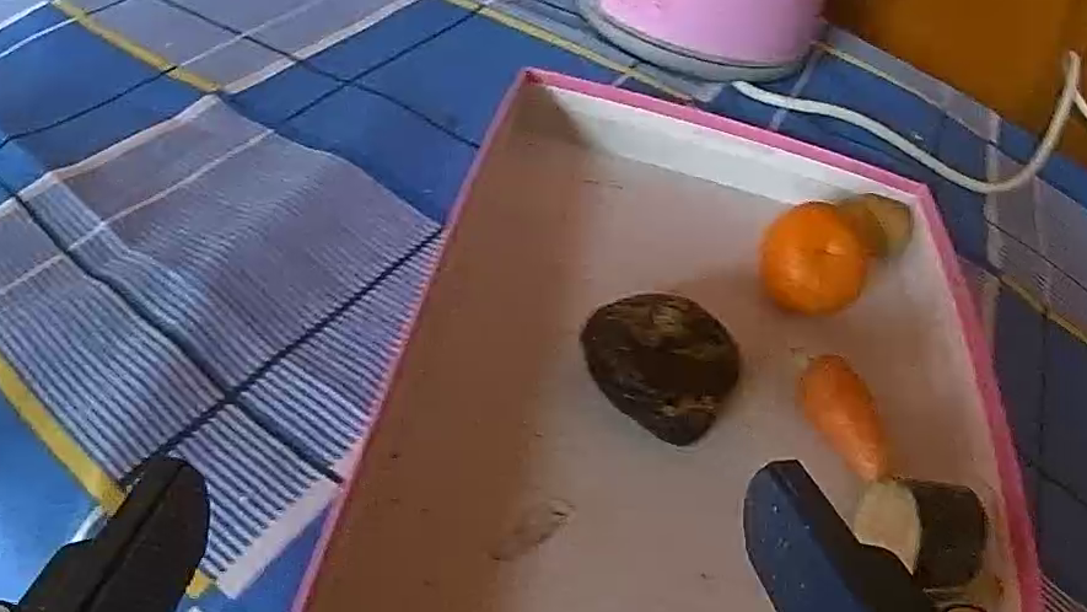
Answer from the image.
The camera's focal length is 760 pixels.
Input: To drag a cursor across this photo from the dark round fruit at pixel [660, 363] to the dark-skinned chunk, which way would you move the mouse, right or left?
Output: Right.
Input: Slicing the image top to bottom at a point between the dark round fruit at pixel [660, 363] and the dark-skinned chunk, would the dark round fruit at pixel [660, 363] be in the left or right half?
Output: Left.
